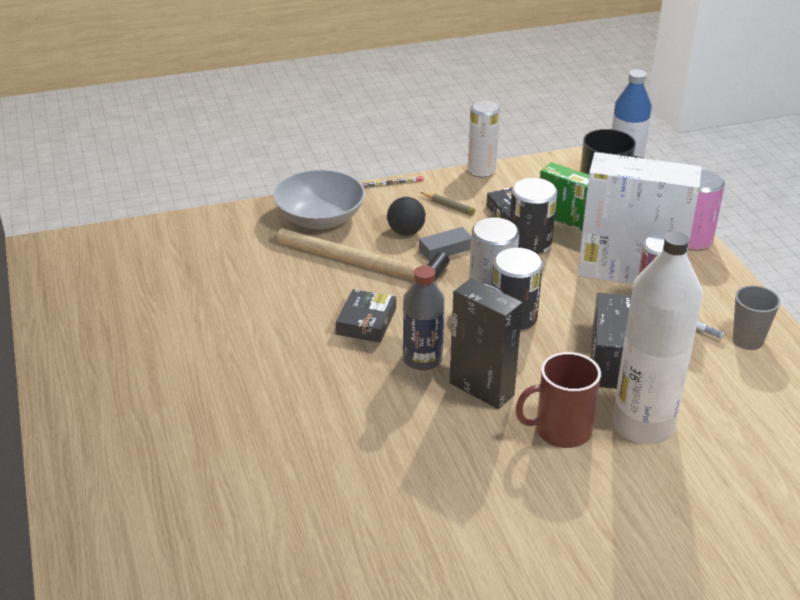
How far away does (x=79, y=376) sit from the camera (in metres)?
1.725

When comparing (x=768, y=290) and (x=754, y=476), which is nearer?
(x=754, y=476)

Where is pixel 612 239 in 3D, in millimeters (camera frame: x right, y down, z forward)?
(336, -96, 1872)

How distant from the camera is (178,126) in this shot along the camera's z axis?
13.518ft

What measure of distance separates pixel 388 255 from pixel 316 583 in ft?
2.273

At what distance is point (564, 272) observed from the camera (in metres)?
1.938

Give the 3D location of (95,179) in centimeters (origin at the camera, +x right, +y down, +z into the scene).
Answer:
(-98.8, -39.1, 383.7)

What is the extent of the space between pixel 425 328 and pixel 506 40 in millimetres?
3206

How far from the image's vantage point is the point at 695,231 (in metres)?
1.964

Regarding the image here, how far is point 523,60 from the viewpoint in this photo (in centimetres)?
454.9

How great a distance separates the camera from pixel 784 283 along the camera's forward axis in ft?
11.176

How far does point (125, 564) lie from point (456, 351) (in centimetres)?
53.5

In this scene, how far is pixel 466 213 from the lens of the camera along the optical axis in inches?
81.55

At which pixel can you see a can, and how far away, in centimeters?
(483, 138), 211.9 centimeters

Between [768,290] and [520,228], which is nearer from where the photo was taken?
[768,290]

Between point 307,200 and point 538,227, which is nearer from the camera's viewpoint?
point 538,227

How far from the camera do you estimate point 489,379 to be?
1.654m

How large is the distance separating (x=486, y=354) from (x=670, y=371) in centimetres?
25.1
